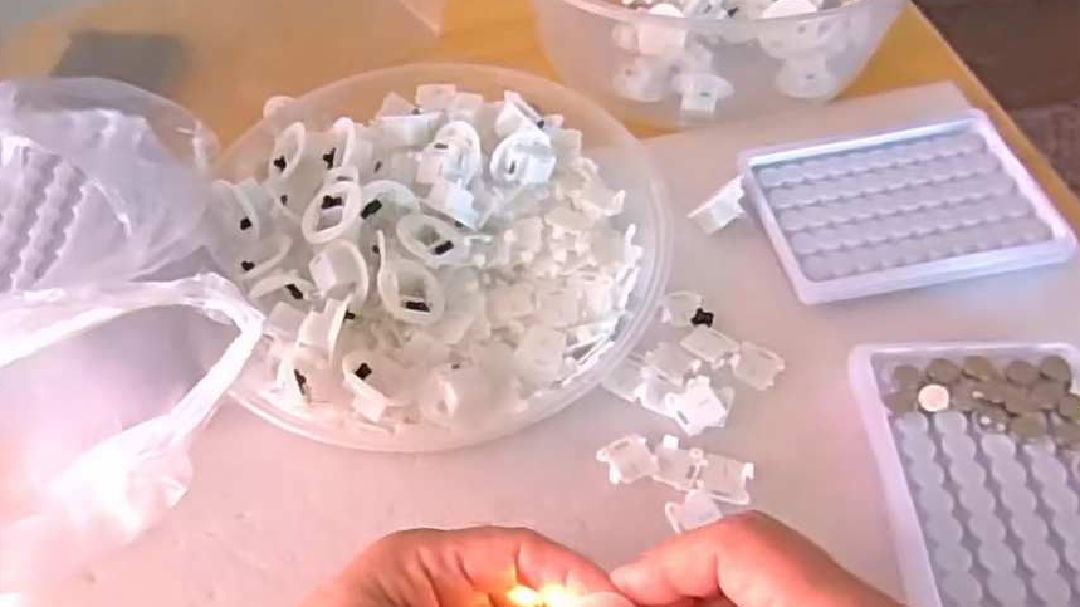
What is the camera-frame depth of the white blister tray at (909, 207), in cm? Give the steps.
Edges: (767, 236), (1037, 184)
Actual span parallel to the image plane ≈ 13.7 cm
Span in the image = √((1037 − 767)² + (236 − 184)²) = 275 px
Focal length ≈ 800 px
Distance = focal length × actual span / span in the image = 800 × 13.7 / 275 = 39.9 cm
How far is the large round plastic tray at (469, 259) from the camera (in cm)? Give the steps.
Edges: (211, 243), (669, 243)
Actual span parallel to the image plane ≈ 22.4 cm
Span in the image = 669 − 211 = 458 px
Distance = focal length × actual span / span in the image = 800 × 22.4 / 458 = 39.1 cm
